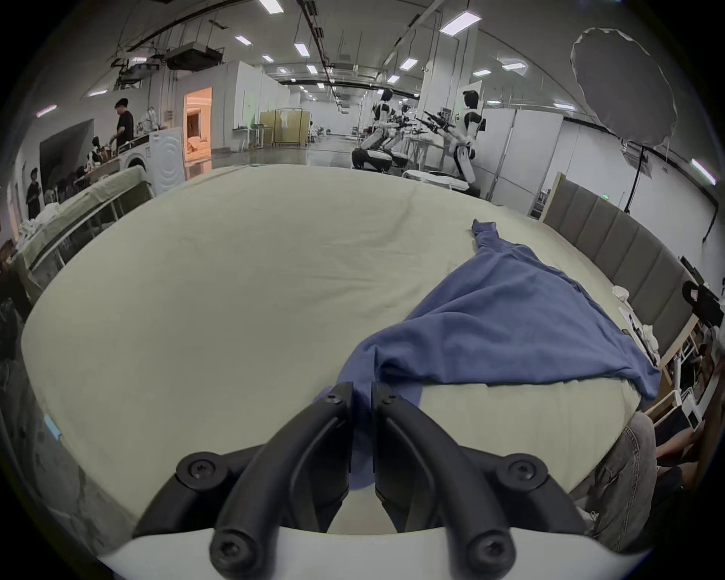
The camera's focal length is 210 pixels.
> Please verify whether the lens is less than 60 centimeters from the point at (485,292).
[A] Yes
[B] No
[A] Yes
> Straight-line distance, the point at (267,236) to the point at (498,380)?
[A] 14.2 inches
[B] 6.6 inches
[A] 14.2 inches
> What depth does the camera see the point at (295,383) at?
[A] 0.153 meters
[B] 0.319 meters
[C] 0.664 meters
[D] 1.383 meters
[A] 0.153 meters
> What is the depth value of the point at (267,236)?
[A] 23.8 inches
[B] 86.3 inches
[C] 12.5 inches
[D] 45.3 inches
[C] 12.5 inches
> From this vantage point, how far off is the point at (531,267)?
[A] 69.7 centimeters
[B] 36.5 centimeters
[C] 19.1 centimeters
[B] 36.5 centimeters
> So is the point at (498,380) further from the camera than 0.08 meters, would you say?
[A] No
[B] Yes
[B] Yes
